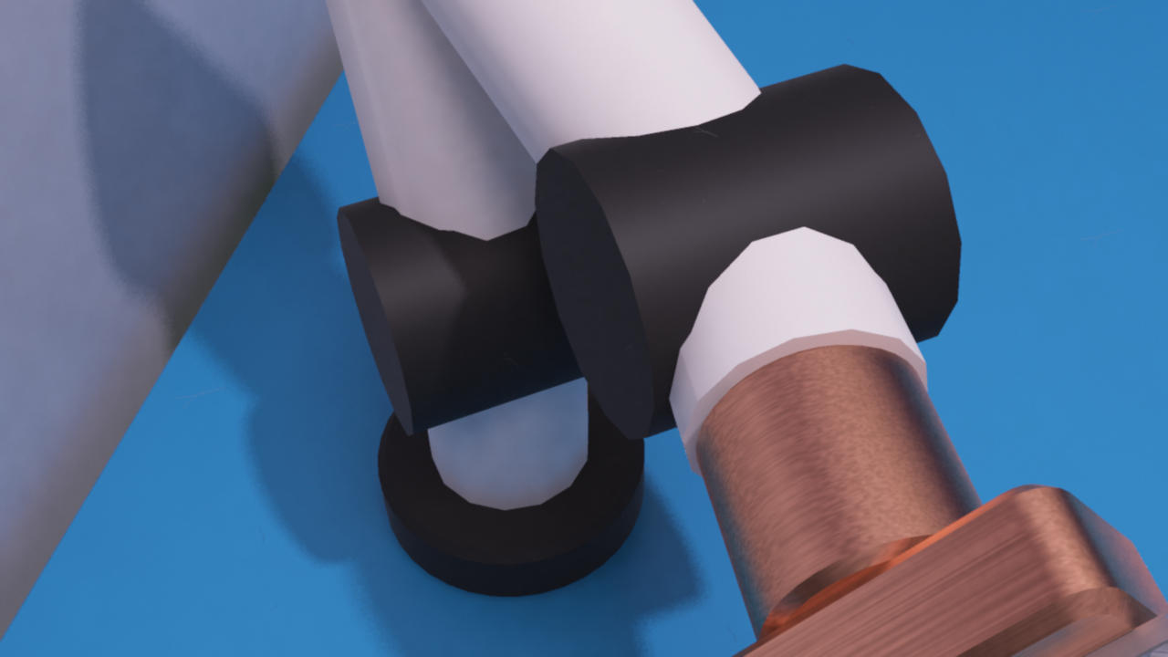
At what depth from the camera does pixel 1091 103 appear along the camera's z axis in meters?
0.833

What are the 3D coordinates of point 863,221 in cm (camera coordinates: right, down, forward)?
(8.1, -3.1, 38.9)

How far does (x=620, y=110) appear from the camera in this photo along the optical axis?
1.321ft

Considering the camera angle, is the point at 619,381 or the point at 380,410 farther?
the point at 380,410

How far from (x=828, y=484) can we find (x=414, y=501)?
0.306 m

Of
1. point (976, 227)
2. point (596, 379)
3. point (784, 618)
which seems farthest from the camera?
point (976, 227)

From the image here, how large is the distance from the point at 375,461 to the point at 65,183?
194 mm

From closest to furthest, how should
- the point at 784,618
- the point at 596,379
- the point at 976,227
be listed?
the point at 784,618 < the point at 596,379 < the point at 976,227

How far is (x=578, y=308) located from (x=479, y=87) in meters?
0.101

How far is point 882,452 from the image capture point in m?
0.332

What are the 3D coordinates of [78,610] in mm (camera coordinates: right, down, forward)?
(-227, 127, 606)

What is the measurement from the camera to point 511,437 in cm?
55.9

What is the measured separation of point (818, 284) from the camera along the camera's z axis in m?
0.368

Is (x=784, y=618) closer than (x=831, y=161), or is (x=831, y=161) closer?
(x=784, y=618)

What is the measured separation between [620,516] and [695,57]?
9.94 inches

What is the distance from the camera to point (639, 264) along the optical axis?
371 millimetres

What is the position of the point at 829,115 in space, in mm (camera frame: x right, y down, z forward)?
(73, -63, 400)

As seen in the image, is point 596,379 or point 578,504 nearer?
point 596,379

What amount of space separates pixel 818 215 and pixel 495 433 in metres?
0.214

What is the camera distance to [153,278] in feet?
2.354

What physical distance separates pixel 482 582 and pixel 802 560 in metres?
0.296

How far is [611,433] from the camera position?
0.623 m

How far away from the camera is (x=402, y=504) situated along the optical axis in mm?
599
